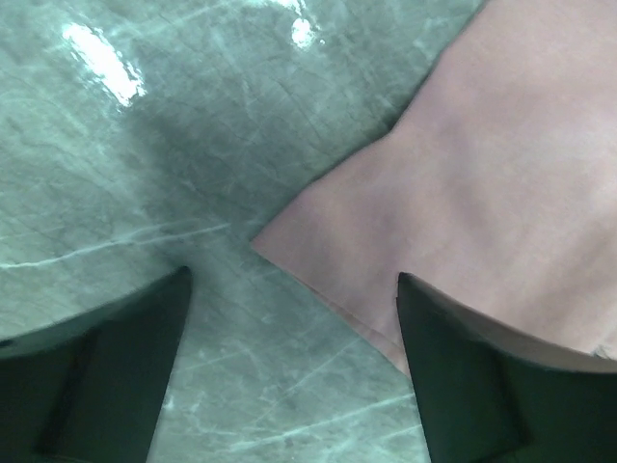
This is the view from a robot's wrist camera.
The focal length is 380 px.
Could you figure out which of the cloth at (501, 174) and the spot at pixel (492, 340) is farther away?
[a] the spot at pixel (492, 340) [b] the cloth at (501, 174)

b

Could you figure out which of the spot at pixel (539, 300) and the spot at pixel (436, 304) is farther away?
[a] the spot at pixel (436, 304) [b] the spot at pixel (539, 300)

b

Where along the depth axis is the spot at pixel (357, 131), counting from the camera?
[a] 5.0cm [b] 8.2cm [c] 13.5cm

c

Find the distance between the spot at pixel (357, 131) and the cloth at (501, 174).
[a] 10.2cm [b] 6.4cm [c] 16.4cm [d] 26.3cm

b

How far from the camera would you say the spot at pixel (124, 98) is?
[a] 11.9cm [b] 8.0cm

a

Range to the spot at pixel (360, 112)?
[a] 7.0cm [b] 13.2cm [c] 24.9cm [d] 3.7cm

b

